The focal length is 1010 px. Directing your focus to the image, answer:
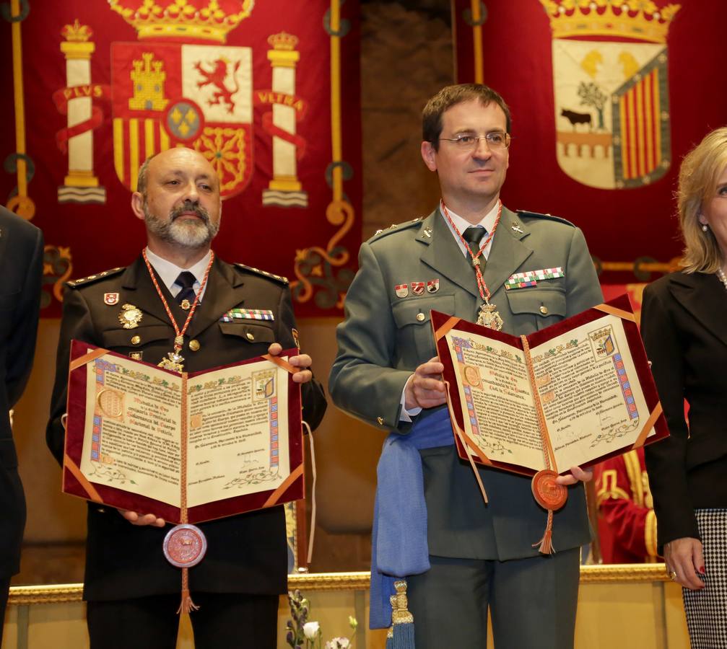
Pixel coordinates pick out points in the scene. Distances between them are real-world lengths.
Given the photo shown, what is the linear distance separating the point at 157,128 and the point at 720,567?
3405 mm

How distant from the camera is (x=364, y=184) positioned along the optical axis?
5.29 metres

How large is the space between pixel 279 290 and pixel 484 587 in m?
1.07

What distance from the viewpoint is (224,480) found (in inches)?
96.1

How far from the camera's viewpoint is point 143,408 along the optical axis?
8.09ft

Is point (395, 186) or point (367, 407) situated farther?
point (395, 186)

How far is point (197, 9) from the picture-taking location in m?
4.91

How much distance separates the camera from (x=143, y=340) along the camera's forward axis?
2.70 m

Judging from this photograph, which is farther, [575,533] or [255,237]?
[255,237]

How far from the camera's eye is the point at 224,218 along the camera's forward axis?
15.8 feet

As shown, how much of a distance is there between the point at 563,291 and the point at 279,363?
74 cm

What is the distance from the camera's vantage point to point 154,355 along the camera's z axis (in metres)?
2.70

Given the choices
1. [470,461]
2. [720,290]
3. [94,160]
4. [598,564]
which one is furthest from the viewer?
[94,160]

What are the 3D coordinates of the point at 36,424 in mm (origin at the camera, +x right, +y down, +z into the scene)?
(-1594, 487, 4922)

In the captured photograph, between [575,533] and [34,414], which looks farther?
[34,414]

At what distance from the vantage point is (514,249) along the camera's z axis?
2576 mm

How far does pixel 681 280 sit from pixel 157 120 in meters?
2.99

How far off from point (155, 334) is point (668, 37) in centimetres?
357

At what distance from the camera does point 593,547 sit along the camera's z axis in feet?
12.8

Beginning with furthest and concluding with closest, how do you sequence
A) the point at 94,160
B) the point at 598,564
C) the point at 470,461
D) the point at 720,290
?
the point at 94,160 → the point at 598,564 → the point at 720,290 → the point at 470,461

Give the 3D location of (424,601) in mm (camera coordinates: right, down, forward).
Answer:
(139, 628, 2289)

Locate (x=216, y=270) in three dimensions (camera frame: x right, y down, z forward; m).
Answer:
(-0.43, -0.16, 2.92)

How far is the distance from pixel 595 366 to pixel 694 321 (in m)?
0.38
